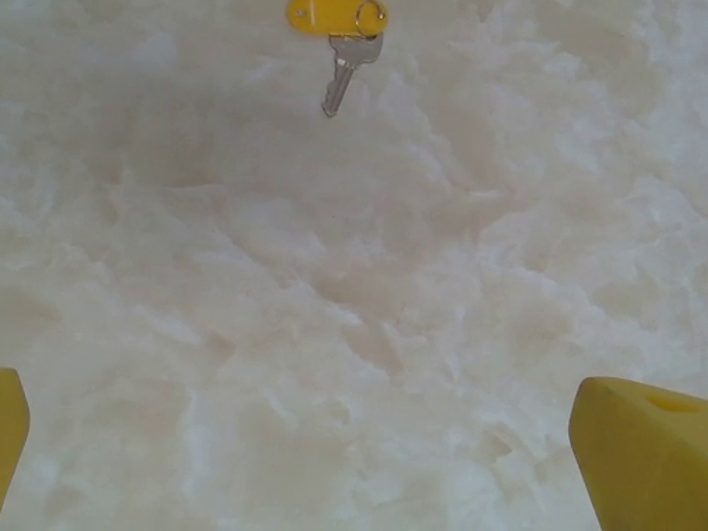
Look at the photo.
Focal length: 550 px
Input: How far forward until the jaws are level with the yellow-tagged key at (x=335, y=14) (centimetres)? Answer in a sentence.
Output: Along where the gripper points, the separation between its tips and the yellow-tagged key at (x=335, y=14) is 20.7 centimetres.
Input: Where does the yellow-tagged key at (x=335, y=14) sit laterally compared with the fingertips (centimetres)? Answer in a sentence.
Output: Compared with the fingertips, the yellow-tagged key at (x=335, y=14) sits off to the side by 1.7 centimetres right.
Input: Measure how far the yellow-tagged key at (x=335, y=14) sits above or below the gripper's centerline in the wrist view. In centimetres, please. Answer in a sentence.
Output: In the end effector frame, the vertical misalignment between the approach axis and the yellow-tagged key at (x=335, y=14) is 3.6 centimetres up.
